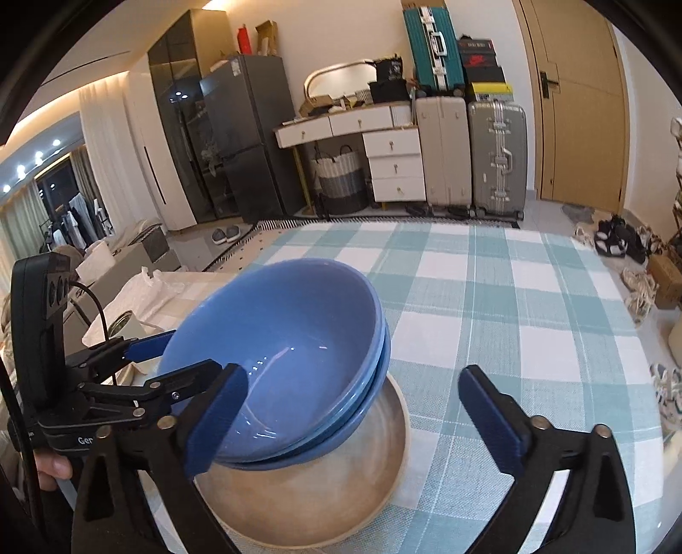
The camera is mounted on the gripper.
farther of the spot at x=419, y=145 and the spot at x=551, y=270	The spot at x=419, y=145
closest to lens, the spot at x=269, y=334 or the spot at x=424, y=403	The spot at x=424, y=403
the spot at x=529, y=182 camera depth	5 feet
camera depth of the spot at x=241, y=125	5 feet
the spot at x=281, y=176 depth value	6 feet
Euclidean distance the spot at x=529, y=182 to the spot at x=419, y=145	3 feet
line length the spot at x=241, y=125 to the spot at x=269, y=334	6 feet
